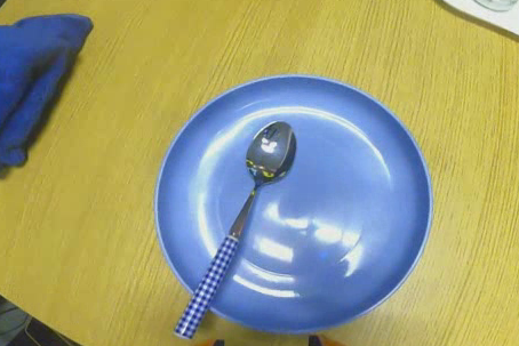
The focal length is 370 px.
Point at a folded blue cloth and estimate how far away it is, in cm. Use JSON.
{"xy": [4, 89], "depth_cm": 27.0}
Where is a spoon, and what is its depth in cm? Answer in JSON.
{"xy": [241, 219], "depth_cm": 27.2}
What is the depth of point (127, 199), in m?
0.301
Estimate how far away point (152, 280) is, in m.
0.285
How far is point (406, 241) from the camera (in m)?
0.258
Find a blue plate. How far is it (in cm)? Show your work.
Position in the image: (353, 230)
Endpoints: (154, 204), (431, 204)
Size in pixels = 431 - 154 = 277 px
Actual size ≈ 20.5 cm
Depth = focal length × actual size / size in pixels = 370 × 20.5 / 277 = 27.4 cm
